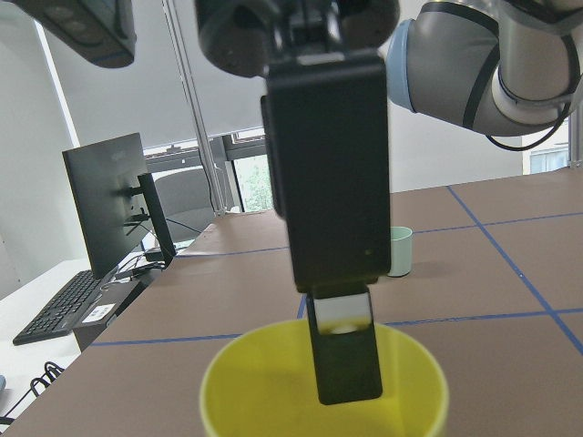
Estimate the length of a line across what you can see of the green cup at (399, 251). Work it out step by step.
Real size ≈ 10.1 cm
Endpoints: (399, 276), (401, 227)
Size in the image = √((401 − 399)² + (276 − 227)²) = 49 px
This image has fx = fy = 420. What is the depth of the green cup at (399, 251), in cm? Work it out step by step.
Depth = focal length × real size ÷ size in the image = 420 × 10.1 ÷ 49 = 86.6 cm
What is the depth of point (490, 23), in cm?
39.3
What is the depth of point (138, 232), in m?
1.29
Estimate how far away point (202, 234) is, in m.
1.35
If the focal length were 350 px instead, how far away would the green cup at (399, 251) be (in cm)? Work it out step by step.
Depth = focal length × real size ÷ size in the image = 350 × 10.1 ÷ 49 = 72.1 cm
